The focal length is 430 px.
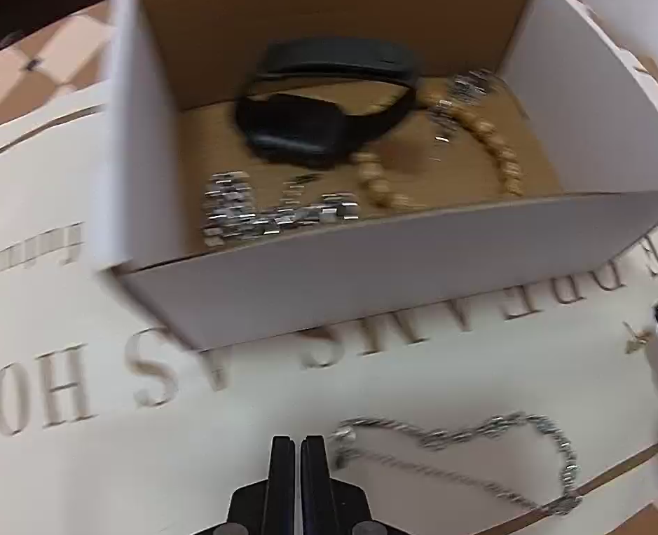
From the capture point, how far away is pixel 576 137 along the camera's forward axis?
165 millimetres

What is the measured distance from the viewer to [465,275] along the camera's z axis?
132mm

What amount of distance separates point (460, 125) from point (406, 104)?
6.0 centimetres

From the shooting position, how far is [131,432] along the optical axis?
0.129 metres

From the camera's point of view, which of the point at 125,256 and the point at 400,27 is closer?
the point at 125,256

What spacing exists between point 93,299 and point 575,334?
0.192 meters

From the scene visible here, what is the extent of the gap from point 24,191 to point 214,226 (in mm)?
105

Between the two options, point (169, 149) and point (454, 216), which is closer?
point (454, 216)

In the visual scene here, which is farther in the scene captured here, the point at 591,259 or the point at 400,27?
the point at 400,27

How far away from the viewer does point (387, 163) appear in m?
0.177

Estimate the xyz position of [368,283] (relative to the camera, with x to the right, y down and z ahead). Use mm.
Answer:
(11, 4, 119)

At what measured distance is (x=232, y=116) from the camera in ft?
0.536

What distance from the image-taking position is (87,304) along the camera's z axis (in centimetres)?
14.7

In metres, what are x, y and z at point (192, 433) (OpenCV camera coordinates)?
(-0.046, 0.055, 0.131)

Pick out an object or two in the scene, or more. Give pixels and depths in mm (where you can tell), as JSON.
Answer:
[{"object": "silver chain", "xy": [466, 456]}, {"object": "wooden bead bracelet", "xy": [494, 161]}, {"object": "silver link bracelet", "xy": [270, 217]}, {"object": "white cardboard box", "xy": [396, 273], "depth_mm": 116}, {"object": "black watch", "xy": [305, 133], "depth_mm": 166}, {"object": "small gold stud", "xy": [638, 340], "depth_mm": 154}]

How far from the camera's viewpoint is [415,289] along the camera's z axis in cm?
13.4

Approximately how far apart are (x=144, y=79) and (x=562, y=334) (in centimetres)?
18.0

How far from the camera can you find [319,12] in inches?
6.17
